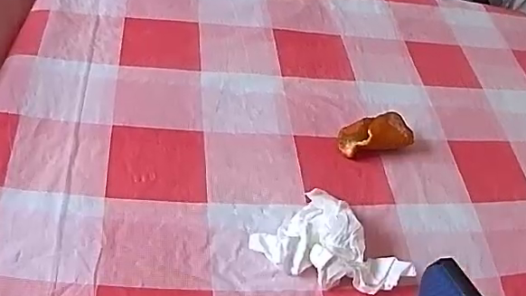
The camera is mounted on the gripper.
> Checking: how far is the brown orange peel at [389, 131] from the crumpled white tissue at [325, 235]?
The 3D distance between the brown orange peel at [389, 131] and the crumpled white tissue at [325, 235] comes to 0.095 m.
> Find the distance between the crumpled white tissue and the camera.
From the viewpoint of this photo, the crumpled white tissue is 0.271 m away.
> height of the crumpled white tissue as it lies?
The crumpled white tissue rises 0.019 m from the table.
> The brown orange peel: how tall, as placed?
The brown orange peel rises 0.017 m from the table.
